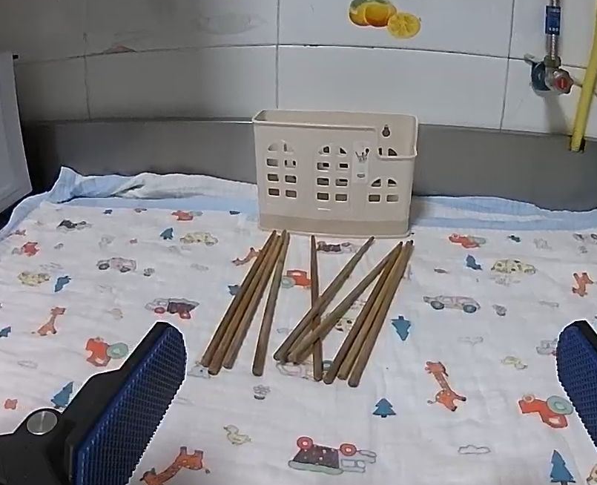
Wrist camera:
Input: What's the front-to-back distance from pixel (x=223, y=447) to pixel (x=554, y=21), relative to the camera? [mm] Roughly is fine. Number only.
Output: 189
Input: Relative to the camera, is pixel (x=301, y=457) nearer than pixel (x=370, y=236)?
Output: yep
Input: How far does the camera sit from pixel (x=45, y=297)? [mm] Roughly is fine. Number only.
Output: 450
